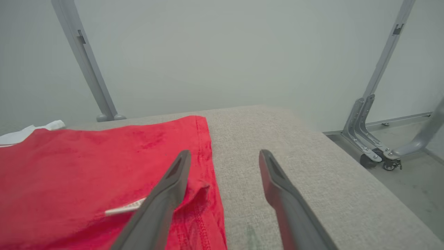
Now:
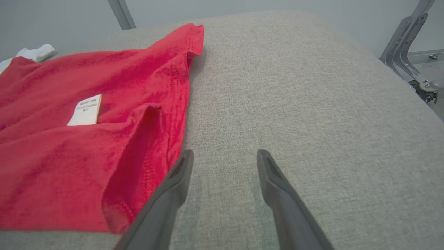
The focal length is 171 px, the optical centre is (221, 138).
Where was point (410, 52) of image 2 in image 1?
[367, 123]
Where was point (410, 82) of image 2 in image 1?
[374, 150]
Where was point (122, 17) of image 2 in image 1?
[102, 102]
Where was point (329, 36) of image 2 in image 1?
[308, 144]
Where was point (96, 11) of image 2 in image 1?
[75, 97]
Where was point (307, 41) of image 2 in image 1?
[290, 153]
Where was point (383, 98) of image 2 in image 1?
[385, 232]
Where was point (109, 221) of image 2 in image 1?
out of view
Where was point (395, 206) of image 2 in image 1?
out of view
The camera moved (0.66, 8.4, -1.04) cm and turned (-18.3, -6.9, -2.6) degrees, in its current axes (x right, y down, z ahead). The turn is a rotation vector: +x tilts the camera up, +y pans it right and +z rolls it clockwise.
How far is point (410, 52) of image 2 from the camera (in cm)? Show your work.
Same point in image 1: (367, 123)
Lens distortion: too large to triangulate
Estimated depth ≈ 66.5 cm
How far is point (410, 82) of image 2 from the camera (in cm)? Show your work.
Same point in image 1: (374, 150)
Lens distortion: too large to triangulate
Estimated depth ≈ 60.0 cm
